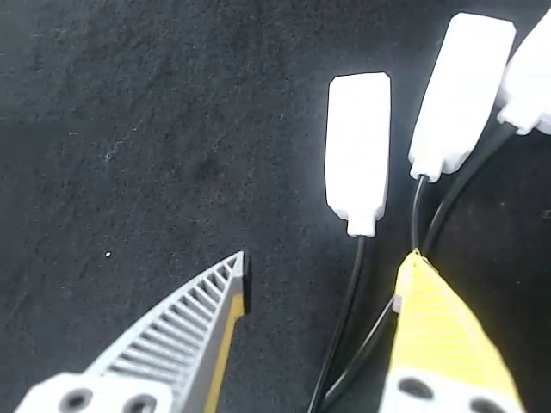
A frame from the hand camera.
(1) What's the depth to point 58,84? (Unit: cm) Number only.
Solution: 22.9
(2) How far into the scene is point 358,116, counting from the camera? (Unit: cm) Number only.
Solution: 13.9
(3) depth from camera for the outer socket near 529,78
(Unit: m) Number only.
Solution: 0.135
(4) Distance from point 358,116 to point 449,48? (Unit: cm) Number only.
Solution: 4.0
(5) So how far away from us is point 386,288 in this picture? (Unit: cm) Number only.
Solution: 14.6
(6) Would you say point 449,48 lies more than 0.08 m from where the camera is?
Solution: yes
